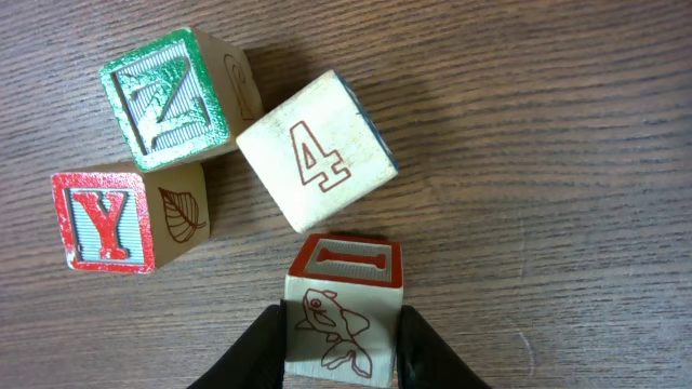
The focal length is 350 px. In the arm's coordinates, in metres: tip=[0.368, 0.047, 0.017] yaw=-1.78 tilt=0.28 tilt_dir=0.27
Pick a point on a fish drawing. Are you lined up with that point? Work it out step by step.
Fish drawing: pixel (330, 319)
Going straight down, the gripper lands at: (342, 322)
Offset right in the image ≈ -0.002 m
Offset up in the image ≈ 0.004 m
Image right, in the arm's axes = (cos(yaw), sin(yaw)) = (cos(-1.78), sin(-1.78)) = (-0.208, -0.978)
Image up, in the arm's axes = (-sin(yaw), cos(yaw)) = (0.978, -0.208)
Move = offset right * image right + offset up * image up = -0.002 * (-0.208, -0.978) + 0.004 * (0.978, -0.208) = (0.004, 0.001) m
New position = tip + move = (0.368, 0.047) + (0.004, 0.001) = (0.372, 0.048) m
Length of the move = sqrt(0.004^2 + 0.001^2) = 0.004 m
Lined up (within 0.02 m)? 0.004 < 0.02, so yes
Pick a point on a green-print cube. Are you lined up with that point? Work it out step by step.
Green-print cube: pixel (178, 84)
Going straight down, the gripper lands at: (342, 322)
Offset right in the image ≈ -0.041 m
Offset up in the image ≈ 0.062 m
Image right, in the arm's axes = (cos(yaw), sin(yaw)) = (cos(-1.78), sin(-1.78)) = (-0.208, -0.978)
Image up, in the arm's axes = (-sin(yaw), cos(yaw)) = (0.978, -0.208)
Move = offset right * image right + offset up * image up = -0.041 * (-0.208, -0.978) + 0.062 * (0.978, -0.208) = (0.069, 0.027) m
New position = tip + move = (0.368, 0.047) + (0.069, 0.027) = (0.437, 0.074) m
Length of the move = sqrt(0.069^2 + 0.027^2) = 0.074 m
Lined up (within 0.02 m)? 0.074 >= 0.02, so no
